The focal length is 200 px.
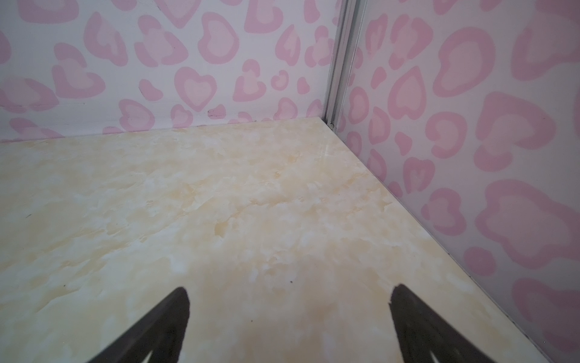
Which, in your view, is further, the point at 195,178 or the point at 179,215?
the point at 195,178

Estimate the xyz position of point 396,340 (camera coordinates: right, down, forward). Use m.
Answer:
(0.089, 0.121, 0.166)

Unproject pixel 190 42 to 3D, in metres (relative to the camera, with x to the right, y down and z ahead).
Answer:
(-0.167, -0.224, 0.345)

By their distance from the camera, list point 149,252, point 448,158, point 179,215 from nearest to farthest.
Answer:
point 149,252
point 179,215
point 448,158

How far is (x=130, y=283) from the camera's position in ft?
0.597

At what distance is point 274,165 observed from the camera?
1.057 feet

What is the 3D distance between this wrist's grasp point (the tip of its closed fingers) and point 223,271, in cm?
12.3

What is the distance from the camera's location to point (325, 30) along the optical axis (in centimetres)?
39.9

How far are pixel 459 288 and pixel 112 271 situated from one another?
1.100 ft

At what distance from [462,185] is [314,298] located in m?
0.240

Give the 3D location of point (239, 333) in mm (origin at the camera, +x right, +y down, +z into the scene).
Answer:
(-39, 113, 161)

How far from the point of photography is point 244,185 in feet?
0.939

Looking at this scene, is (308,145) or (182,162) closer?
(182,162)

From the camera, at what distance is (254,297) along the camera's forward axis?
0.595 ft

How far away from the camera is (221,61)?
37.6 cm

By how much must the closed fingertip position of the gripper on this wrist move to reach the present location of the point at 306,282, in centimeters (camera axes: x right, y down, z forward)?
(1.8, 3.9, 10.0)

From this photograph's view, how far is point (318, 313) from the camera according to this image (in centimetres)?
17.6

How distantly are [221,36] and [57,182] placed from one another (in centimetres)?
31.6

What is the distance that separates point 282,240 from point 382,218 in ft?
0.433

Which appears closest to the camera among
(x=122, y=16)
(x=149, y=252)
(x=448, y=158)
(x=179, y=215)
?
(x=149, y=252)

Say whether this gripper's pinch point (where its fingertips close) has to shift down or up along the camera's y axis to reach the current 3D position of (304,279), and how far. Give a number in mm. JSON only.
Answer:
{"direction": "down", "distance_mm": 37}

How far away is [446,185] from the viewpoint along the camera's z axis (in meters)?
0.285

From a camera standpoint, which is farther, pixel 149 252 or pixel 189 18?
pixel 189 18

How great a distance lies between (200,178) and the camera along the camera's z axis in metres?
0.288

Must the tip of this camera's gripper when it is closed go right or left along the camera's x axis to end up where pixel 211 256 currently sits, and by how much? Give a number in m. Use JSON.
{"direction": "left", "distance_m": 0.077}

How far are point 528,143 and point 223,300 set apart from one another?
330mm

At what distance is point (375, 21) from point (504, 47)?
0.211m
